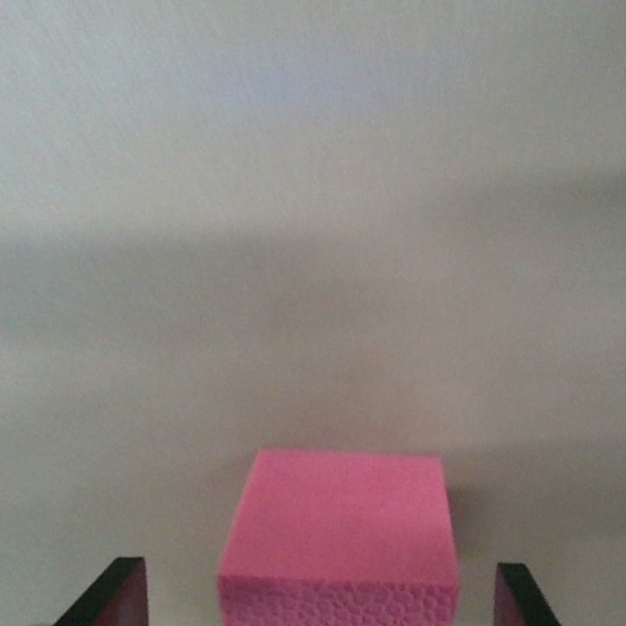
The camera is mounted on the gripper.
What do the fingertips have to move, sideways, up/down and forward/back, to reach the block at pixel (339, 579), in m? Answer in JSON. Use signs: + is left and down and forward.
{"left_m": -0.006, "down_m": -0.018, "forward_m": -0.031}
